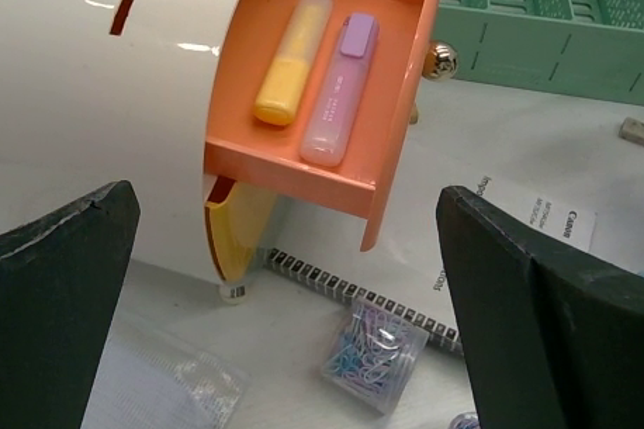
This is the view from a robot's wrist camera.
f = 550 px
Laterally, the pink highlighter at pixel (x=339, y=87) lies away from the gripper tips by 2.4 centimetres right.
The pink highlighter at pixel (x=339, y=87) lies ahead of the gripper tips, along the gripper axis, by 13.5 centimetres.
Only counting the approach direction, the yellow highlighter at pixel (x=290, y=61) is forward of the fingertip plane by 15.4 centimetres.
